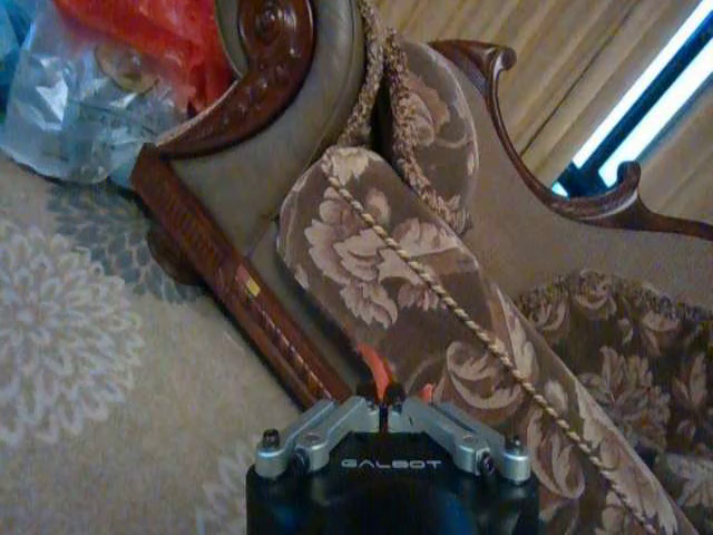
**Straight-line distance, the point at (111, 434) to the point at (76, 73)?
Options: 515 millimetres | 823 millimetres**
515 millimetres

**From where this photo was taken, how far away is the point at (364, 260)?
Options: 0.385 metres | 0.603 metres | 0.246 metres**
0.603 metres

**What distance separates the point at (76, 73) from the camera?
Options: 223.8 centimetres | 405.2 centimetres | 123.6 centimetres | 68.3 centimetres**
68.3 centimetres

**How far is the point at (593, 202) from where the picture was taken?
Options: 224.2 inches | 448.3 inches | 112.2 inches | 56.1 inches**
56.1 inches

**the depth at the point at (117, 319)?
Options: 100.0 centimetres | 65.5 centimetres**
65.5 centimetres

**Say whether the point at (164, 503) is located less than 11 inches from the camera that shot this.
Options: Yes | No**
No

